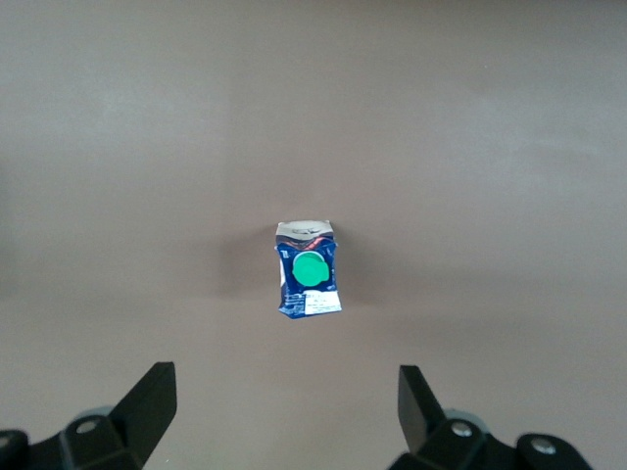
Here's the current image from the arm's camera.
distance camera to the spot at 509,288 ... 22.8 inches.
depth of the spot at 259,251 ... 22.0 inches.
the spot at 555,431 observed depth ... 24.5 inches.
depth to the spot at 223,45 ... 20.2 inches.
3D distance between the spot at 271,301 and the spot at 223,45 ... 14.5 inches.
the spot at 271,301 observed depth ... 22.6 inches.
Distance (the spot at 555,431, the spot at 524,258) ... 12.0 inches.
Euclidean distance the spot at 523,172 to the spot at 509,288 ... 6.9 inches.
